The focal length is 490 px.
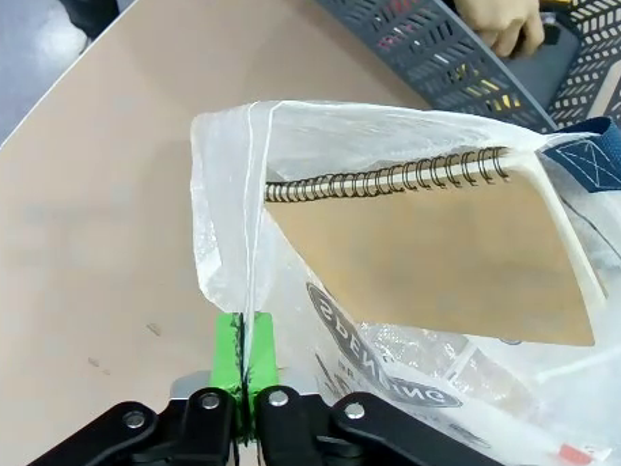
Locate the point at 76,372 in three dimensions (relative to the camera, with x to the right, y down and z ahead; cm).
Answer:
(-18.9, 11.8, 36.3)

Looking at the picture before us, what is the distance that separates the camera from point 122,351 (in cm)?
37.2

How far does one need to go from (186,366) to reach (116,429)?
307mm

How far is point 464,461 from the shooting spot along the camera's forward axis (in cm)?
8.5

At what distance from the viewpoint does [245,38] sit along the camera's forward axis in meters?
0.374

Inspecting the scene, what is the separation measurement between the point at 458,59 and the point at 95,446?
1.098ft

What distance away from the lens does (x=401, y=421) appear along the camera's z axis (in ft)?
0.322

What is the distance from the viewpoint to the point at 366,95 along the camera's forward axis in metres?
0.405

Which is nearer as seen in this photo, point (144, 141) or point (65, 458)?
point (65, 458)

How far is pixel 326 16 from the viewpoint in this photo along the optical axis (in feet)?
1.278

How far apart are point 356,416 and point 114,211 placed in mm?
312

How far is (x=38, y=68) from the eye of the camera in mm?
1118

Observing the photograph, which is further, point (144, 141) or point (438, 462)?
point (144, 141)

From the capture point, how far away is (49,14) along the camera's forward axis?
3.641ft

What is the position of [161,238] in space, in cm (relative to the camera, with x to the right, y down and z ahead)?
(-11.6, 0.5, 37.2)

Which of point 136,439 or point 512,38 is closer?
point 136,439

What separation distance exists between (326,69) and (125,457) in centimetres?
35.8

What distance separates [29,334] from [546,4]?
555 mm

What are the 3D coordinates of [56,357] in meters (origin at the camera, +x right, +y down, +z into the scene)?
(-0.205, 0.105, 0.358)

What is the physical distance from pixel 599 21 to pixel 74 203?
1.699 ft

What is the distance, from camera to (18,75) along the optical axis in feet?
3.628
